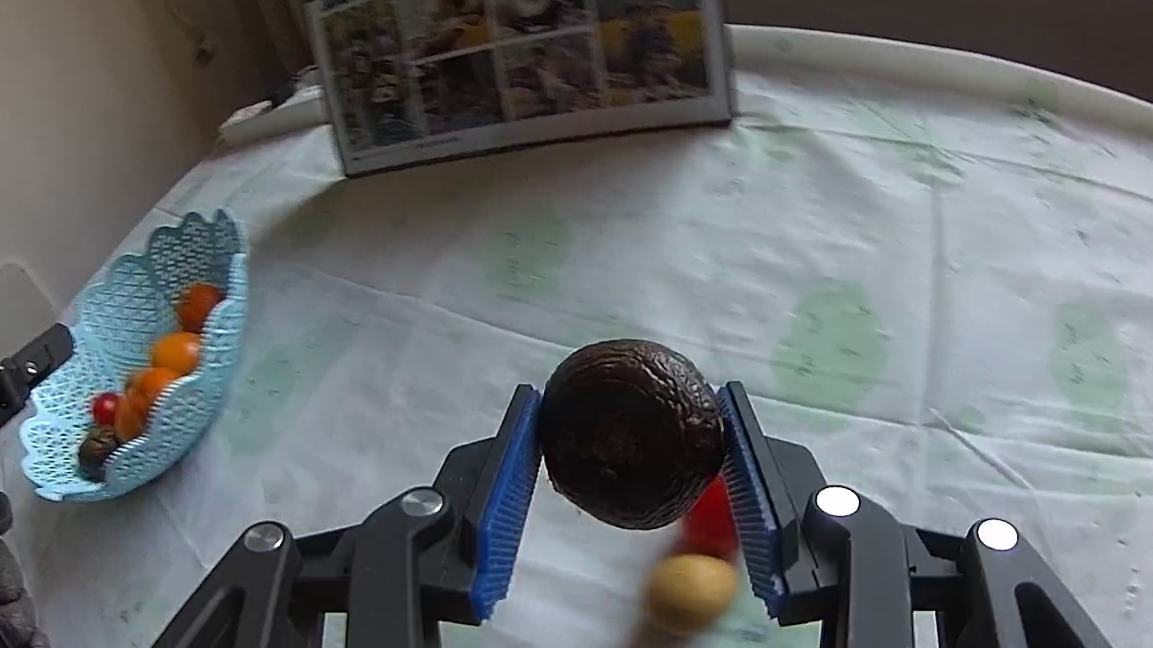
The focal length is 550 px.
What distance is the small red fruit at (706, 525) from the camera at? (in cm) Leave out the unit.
14.7
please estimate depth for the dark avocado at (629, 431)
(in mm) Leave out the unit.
101
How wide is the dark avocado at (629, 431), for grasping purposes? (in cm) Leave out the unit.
3.9
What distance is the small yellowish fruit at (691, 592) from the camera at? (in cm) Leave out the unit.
13.0
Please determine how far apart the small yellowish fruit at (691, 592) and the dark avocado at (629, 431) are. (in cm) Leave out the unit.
6.8
